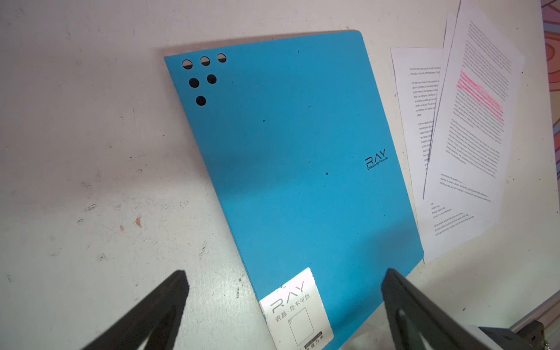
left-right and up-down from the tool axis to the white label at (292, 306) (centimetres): 1.3 to the right, 11.2 down
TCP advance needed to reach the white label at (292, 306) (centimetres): 5.7
